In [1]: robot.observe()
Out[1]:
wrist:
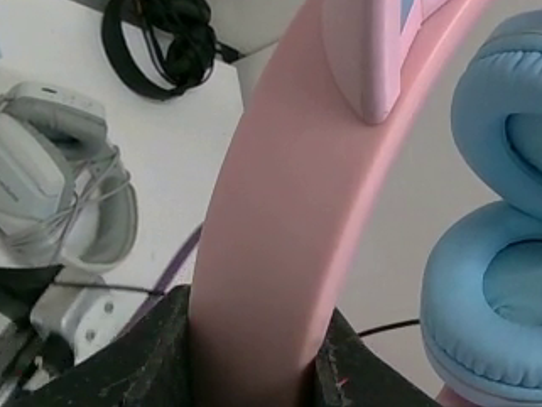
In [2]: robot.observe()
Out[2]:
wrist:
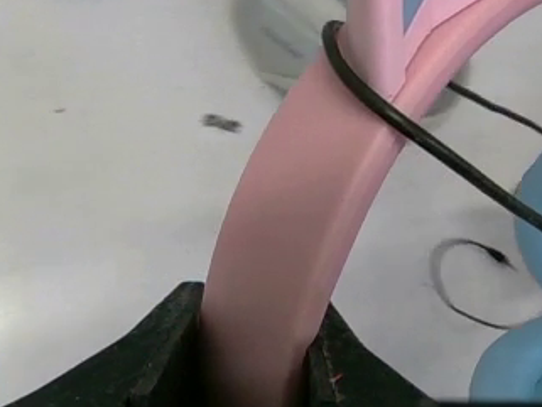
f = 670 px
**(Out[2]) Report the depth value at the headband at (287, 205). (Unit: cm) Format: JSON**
{"answer_cm": 10.8}

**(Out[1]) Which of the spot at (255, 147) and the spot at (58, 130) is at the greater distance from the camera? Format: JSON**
{"answer": "spot at (58, 130)"}

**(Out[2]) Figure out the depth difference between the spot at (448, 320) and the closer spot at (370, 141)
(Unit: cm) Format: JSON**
{"answer_cm": 46.3}

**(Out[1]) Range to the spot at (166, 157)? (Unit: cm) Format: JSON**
{"answer_cm": 91.6}

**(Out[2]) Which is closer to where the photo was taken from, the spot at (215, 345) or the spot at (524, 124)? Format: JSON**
{"answer": "spot at (215, 345)"}

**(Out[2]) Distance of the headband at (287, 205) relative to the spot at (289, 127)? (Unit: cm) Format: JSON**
{"answer_cm": 1.3}

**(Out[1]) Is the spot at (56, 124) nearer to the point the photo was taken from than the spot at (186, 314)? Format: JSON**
{"answer": false}

